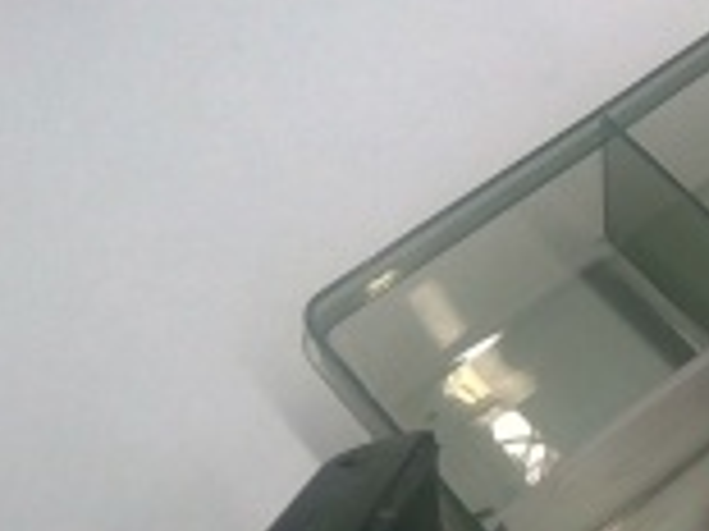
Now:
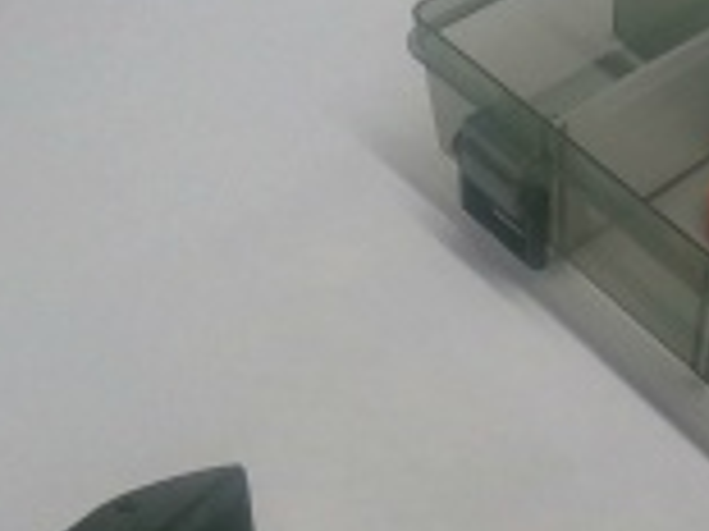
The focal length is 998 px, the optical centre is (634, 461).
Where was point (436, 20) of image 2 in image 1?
[339, 314]
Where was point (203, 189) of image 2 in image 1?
[68, 478]
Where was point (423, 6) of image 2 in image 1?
[317, 304]
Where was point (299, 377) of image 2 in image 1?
out of view
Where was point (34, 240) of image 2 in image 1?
out of view
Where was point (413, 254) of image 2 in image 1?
out of view
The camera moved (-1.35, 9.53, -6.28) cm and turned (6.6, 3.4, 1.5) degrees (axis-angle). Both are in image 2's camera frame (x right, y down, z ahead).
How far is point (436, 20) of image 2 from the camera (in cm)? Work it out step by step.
In image 1: (339, 314)
Lens distortion: small
Corrected for the turn = (339, 314) rotated by (-6.6, -3.4, -1.5) degrees = (274, 437)
Shift in y = 437 - 20 = 417 px
Pixels from centre = 437 - 461 = -24 px
Depth = (focal length × move down - pixels from centre × move ahead) / shift = (998 × 9.53 - (-24) × (-6.28)) / 417 = (9510.94 - 150.72) / 417 = 9360.22 / 417 = 22.4 cm
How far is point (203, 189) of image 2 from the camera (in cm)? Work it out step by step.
In image 1: (68, 478)
Lens distortion: small
Corrected for the turn = (68, 478) rotated by (-6.6, -3.4, -1.5) degrees = (-17, 613)
Shift in y = 613 - 189 = 424 px
Pixels from centre = 613 - 461 = 152 px
Depth = (focal length × move down - pixels from centre × move ahead) / shift = (998 × 9.53 - 152 × (-6.28)) / 424 = (9510.94 - (-954.56)) / 424 = 10465.5 / 424 = 24.7 cm
